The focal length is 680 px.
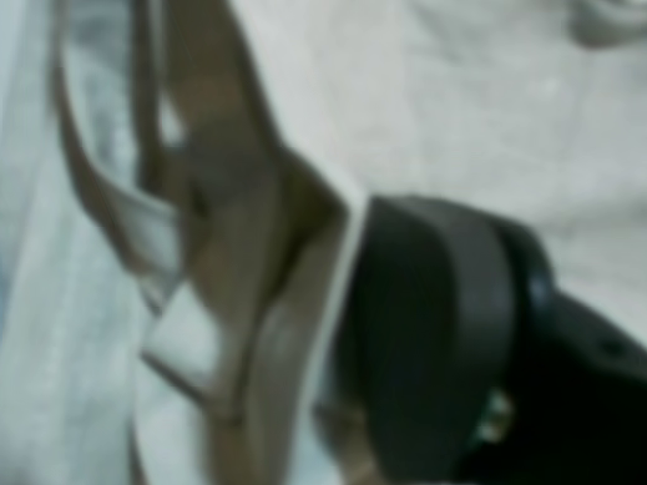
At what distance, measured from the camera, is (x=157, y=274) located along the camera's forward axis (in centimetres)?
10.0

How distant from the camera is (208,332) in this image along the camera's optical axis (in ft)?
0.331

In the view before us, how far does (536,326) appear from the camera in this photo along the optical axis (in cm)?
7.8

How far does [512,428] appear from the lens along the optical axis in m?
0.082

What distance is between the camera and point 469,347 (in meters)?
0.078

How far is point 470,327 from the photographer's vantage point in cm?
7.8

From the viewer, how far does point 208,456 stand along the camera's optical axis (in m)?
0.101

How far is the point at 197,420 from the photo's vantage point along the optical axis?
0.333 ft

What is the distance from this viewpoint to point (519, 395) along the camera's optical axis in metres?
0.081

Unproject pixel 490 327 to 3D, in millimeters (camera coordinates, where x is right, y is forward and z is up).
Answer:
(17, 78, -9)
